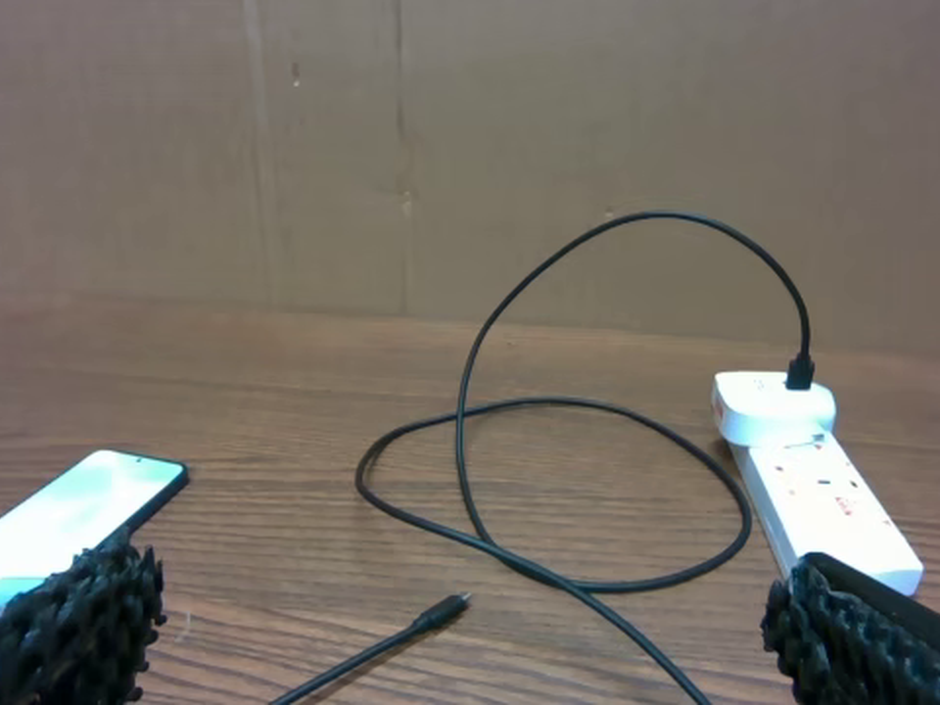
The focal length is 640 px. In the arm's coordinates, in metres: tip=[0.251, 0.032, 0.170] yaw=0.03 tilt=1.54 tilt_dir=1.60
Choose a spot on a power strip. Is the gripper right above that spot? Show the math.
Power strip: at (821, 510)
Where the gripper would land: below the image
Error right in the image ≈ 0.185 m
Error up in the image ≈ 0.202 m
Image right, in the arm's axes = (cos(yaw), sin(yaw)) = (cos(0.03), sin(0.03)) = (1.000, 0.030)
Image up, in the arm's axes = (-sin(yaw), cos(yaw)) = (-0.030, 1.000)
Move = error right * image right + error up * image up = 0.185 * (1.000, 0.030) + 0.202 * (-0.030, 1.000) = (0.179, 0.208) m
Goal = tip + move = (0.251, 0.032) + (0.179, 0.208) = (0.430, 0.240) m
Distance to move = sqrt(0.179^2 + 0.208^2) = 0.274 m
Lined up (within 0.02 m)? 0.274 >= 0.02, so no
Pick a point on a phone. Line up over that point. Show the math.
Phone: at (116, 488)
Where the gripper would land: below the image
Error right in the image ≈ -0.222 m
Error up in the image ≈ 0.235 m
Image right, in the arm's axes = (cos(yaw), sin(yaw)) = (cos(0.03), sin(0.03)) = (1.000, 0.030)
Image up, in the arm's axes = (-sin(yaw), cos(yaw)) = (-0.030, 1.000)
Move = error right * image right + error up * image up = -0.222 * (1.000, 0.030) + 0.235 * (-0.030, 1.000) = (-0.229, 0.228) m
Goal = tip + move = (0.251, 0.032) + (-0.229, 0.228) = (0.022, 0.260) m
Distance to move = sqrt((-0.229)^2 + 0.228^2) = 0.323 m
Lined up before moving (within 0.02 m)? 0.323 >= 0.02, so no
